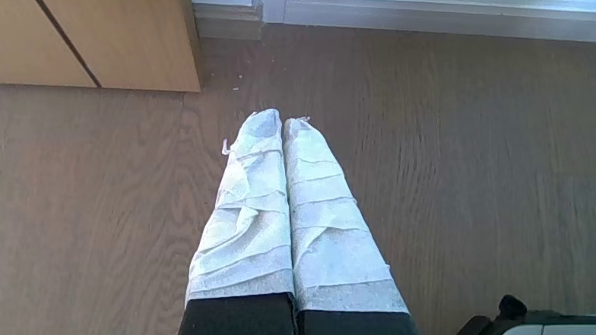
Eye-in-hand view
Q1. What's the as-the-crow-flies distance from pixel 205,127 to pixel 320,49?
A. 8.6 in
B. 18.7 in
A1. A.

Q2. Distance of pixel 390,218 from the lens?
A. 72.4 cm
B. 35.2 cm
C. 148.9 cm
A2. A.

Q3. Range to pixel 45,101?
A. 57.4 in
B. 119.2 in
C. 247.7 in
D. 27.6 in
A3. D.

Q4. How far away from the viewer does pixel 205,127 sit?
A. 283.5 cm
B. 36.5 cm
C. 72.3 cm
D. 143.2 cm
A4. C.

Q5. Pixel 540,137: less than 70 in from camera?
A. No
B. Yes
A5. B.

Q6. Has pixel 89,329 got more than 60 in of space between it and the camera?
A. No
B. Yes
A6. A.

